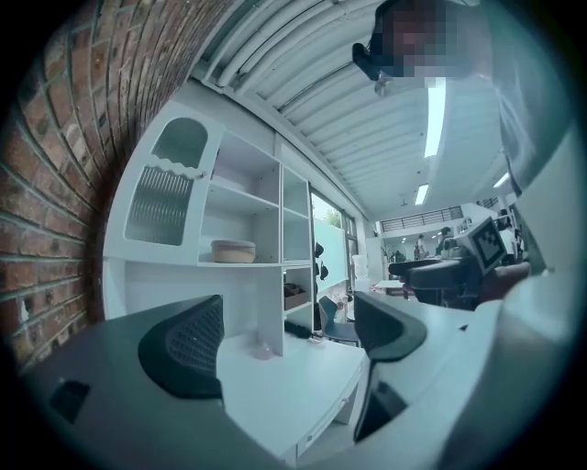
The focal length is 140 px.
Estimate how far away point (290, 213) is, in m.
0.853
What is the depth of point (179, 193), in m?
0.386
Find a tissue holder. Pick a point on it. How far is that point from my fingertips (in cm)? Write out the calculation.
Where the fingertips would meet: at (301, 295), depth: about 11.0 cm
Tissue holder: at (233, 251), depth: about 56.2 cm
Ahead = object depth - fingertip depth = 56.2 - 11.0 = 45.2 cm
Right of the fingertips: about -26.0 cm
Down from the fingertips: about 3.3 cm
Distance = sqrt(ahead^2 + right^2 + down^2) = sqrt(45.2^2 + (-26.0)^2 + 3.3^2) = 52.2 cm
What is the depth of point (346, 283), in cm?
333.9
